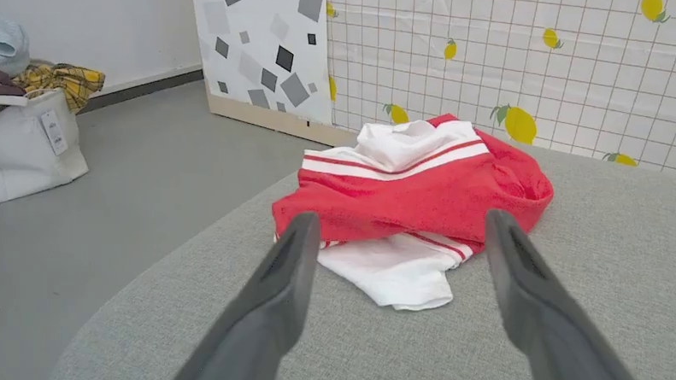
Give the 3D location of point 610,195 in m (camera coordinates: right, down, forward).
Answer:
(0.275, 0.005, 0.392)

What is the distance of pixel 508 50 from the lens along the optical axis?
3.085 feet

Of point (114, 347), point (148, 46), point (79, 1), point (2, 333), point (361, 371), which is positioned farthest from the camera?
point (148, 46)

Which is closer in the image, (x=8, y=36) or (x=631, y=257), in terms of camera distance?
(x=631, y=257)

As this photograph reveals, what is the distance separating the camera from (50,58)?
1510mm

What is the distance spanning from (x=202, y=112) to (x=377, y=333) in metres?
1.577

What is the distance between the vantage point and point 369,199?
317mm

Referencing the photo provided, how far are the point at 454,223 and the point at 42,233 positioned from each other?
3.546ft

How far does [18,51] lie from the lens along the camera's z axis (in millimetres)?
1085

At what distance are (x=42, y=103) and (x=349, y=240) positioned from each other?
1.096 meters

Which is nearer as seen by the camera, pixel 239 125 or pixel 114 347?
pixel 114 347

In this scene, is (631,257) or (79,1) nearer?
(631,257)

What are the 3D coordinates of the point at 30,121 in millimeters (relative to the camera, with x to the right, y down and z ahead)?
(-749, -167, 1086)

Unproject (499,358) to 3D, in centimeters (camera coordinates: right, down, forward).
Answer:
(9.8, 10.3, 24.4)

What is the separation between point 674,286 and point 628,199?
0.130 metres

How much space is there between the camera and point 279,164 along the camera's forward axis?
1297 mm

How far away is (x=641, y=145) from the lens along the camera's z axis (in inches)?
33.86

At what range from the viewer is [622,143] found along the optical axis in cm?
88.1

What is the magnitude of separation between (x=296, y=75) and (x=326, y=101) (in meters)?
0.129

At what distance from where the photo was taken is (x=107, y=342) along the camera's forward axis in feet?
1.020

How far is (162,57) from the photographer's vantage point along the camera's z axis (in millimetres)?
1830

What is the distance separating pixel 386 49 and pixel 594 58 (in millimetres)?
509

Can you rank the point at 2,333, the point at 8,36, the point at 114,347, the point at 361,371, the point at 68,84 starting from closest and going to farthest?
the point at 361,371
the point at 114,347
the point at 2,333
the point at 8,36
the point at 68,84
